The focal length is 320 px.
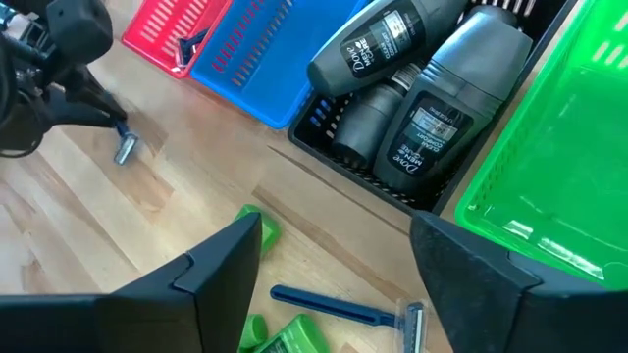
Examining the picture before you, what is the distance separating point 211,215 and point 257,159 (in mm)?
68

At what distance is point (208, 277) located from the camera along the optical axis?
65 millimetres

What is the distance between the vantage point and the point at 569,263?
19.2 centimetres

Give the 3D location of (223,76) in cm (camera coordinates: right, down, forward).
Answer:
(-8.1, -9.0, 29.0)

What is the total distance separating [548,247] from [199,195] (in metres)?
0.280

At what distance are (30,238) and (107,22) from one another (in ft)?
0.967

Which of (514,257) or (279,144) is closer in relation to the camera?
(514,257)

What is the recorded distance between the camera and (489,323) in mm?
68

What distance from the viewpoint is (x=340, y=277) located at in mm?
242

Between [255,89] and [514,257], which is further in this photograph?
[255,89]

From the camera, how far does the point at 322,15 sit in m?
0.297

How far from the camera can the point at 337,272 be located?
0.800 ft

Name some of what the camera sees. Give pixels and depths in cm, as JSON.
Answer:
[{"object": "black basket", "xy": [412, 186], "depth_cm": 20.3}, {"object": "green basket", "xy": [549, 147], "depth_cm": 20.8}]

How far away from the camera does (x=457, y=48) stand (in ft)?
0.529

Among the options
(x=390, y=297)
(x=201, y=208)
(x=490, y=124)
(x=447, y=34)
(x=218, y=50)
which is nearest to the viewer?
(x=490, y=124)

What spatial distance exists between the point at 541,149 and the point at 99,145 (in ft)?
1.460

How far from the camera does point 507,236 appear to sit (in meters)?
0.199

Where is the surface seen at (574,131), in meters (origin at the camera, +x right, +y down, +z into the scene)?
(0.169, -0.028, 0.204)
